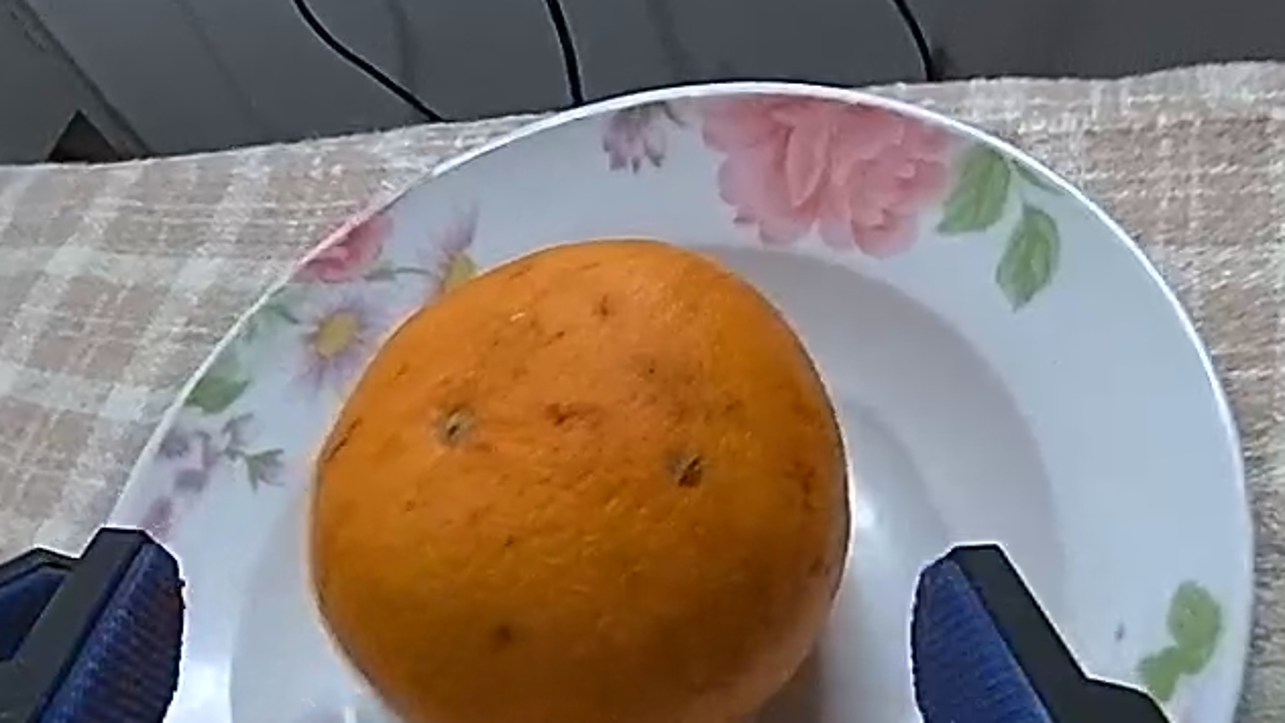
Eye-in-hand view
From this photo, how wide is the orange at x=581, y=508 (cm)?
7.0 cm
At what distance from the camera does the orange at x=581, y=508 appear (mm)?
140 mm
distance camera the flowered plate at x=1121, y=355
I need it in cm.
15.7 cm
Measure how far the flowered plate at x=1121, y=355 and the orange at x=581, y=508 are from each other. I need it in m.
0.078 m
